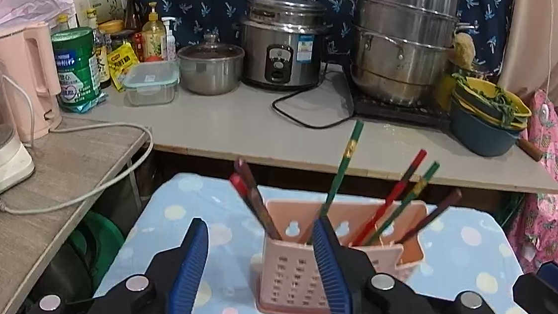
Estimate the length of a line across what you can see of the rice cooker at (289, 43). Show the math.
True span ≈ 23.4 cm
Endpoints: (241, 33), (322, 50)
Span in pixels = √((322 - 241)² + (50 - 33)²) = 83 px
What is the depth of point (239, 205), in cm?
51.0
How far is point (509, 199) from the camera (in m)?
0.698
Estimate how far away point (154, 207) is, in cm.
48.7
